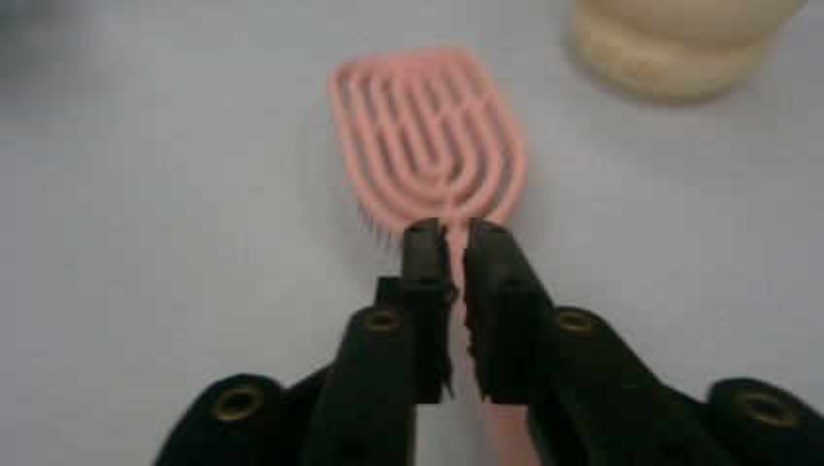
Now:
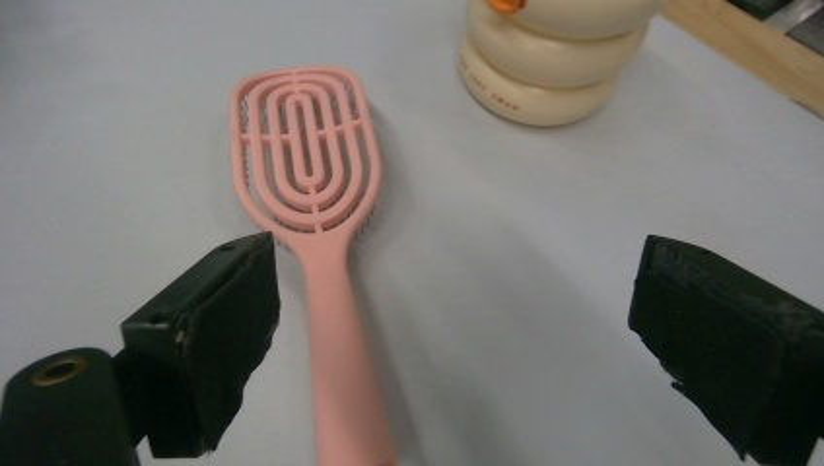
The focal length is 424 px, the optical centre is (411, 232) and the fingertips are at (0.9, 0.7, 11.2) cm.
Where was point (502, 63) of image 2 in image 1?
[647, 15]
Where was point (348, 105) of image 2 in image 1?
[468, 85]
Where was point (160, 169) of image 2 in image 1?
[239, 179]
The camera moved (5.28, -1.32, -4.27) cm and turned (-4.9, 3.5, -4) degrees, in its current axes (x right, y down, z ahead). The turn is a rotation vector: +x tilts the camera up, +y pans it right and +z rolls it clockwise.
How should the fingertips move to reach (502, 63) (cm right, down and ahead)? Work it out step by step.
Same point in image 1: (647, 15)
Lens distortion: small
Without the rotation = (647, 15) rotated by (4.9, -3.5, 4) degrees = (640, -8)
Parallax in x = 640 − 502 = 138 px
Pixels from centre = 640 − 411 = 229 px
Depth = (focal length × move right − pixels from centre × move ahead) / parallax = (424 × 5.28 − 229 × (-4.27)) / 138 = (2238.72 − (-977.83)) / 138 = 3216.55 / 138 = 23.3 cm
Right of the camera = (x − centre x) × depth / focal length = (502 − 411) × 23.3 / 424 = 5.0 cm
Down from the camera = (y − centre y) × depth / focal length = (63 − 232) × 23.3 / 424 = -9.3 cm
From the fingertips = (right, down, depth) − fingertips = (5.0, -9.3, 23.3) − (0.9, 0.7, 11.2) = (4.1, -10.0, 12.1) cm
Between the fingers? no
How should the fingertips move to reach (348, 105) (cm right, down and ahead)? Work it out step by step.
Same point in image 1: (468, 85)
Lens distortion: small
Without the rotation = (468, 85) rotated by (4.9, -3.5, 4) degrees = (455, 48)
Parallax in x = 455 − 348 = 107 px
Pixels from centre = 455 − 411 = 44 px
Depth = (focal length × move right − pixels from centre × move ahead) / parallax = (424 × 5.28 − 44 × (-4.27)) / 107 = (2238.72 − (-187.88)) / 107 = 2426.6 / 107 = 22.7 cm
Right of the camera = (x − centre x) × depth / focal length = (348 − 411) × 22.7 / 424 = -3.4 cm
Down from the camera = (y − centre y) × depth / focal length = (105 − 232) × 22.7 / 424 = -6.8 cm
From the fingertips = (right, down, depth) − fingertips = (-3.4, -6.8, 22.7) − (0.9, 0.7, 11.2) = (-4.3, -7.5, 11.5) cm
Between the fingers? no
